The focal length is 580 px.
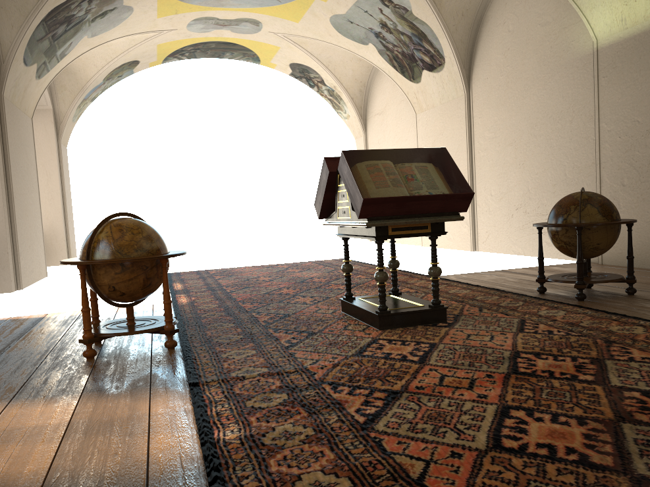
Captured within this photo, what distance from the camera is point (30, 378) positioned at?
517 centimetres

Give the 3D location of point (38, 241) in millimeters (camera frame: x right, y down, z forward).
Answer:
(-7336, -40, 14971)

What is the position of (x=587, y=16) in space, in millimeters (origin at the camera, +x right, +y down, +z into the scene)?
(4870, -4214, 10904)

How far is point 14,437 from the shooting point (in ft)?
12.2

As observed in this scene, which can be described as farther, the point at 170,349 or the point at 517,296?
the point at 517,296

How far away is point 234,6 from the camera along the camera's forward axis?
57.2 feet

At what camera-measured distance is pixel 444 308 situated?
639 centimetres

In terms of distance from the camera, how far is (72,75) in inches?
755

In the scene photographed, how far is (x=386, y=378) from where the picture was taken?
14.6ft

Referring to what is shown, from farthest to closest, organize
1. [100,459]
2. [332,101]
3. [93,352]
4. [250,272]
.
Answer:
[332,101], [250,272], [93,352], [100,459]

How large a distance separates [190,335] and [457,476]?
4.34 m

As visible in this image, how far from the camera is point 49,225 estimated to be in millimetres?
19649

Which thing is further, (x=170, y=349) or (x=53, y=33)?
(x=53, y=33)

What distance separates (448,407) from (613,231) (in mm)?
4857

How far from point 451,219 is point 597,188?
6.33 metres

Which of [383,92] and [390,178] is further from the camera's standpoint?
[383,92]

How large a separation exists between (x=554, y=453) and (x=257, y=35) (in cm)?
1919

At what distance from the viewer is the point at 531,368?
14.7ft

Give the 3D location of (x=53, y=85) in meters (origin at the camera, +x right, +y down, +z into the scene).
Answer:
(-8.89, -5.16, 19.26)

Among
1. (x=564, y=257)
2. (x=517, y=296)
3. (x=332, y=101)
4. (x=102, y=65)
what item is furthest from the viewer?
(x=332, y=101)

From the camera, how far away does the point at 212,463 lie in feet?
10.1

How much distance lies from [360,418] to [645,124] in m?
8.82

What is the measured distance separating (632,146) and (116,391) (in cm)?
950
